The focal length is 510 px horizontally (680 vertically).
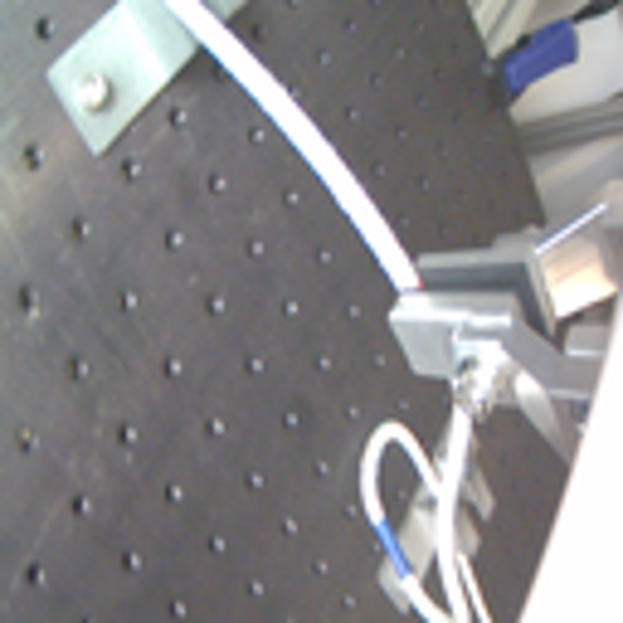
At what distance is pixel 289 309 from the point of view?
0.703 ft

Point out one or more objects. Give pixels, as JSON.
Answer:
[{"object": "cable", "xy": [318, 172]}]

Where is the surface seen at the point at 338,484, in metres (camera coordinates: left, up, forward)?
(-0.014, -0.059, 0.226)

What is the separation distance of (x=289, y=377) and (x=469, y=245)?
13.8 cm

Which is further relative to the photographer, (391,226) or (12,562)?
(391,226)

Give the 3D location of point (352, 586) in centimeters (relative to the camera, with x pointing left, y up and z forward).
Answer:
(-2.2, -9.9, 23.1)

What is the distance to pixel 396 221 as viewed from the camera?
0.828ft

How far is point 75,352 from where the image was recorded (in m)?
0.16

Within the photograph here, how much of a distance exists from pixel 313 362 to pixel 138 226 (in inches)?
3.44

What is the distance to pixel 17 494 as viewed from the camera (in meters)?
0.14

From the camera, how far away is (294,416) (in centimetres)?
21.2

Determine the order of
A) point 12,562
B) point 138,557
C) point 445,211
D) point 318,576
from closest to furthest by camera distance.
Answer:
point 12,562 < point 138,557 < point 318,576 < point 445,211

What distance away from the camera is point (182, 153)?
183mm

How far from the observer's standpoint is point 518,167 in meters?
0.33

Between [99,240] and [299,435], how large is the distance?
101mm

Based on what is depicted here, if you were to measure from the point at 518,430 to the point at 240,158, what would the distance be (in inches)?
9.38

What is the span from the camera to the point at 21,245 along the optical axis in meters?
0.15

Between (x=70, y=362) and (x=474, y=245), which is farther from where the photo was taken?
(x=474, y=245)
